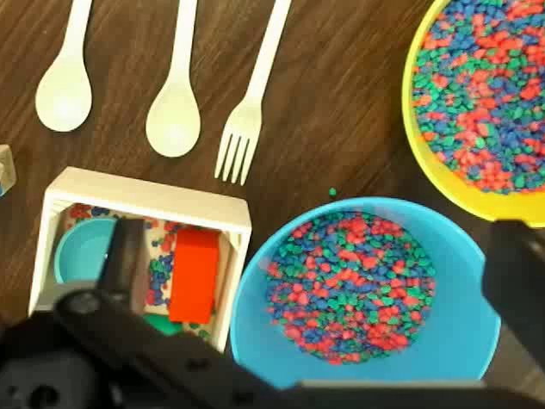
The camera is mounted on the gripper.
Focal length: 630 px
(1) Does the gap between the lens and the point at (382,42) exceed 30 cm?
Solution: Yep
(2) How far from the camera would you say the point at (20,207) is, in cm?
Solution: Roughly 44.7 cm
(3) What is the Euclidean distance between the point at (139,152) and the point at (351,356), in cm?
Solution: Roughly 22.4 cm
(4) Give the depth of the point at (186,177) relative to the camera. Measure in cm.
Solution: Roughly 45.3 cm
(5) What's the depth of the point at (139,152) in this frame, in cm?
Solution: Roughly 44.5 cm
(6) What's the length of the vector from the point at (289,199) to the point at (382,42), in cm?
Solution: Roughly 12.7 cm
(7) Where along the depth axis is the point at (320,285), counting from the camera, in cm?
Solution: Roughly 47.0 cm
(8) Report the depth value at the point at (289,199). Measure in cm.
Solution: Roughly 46.7 cm
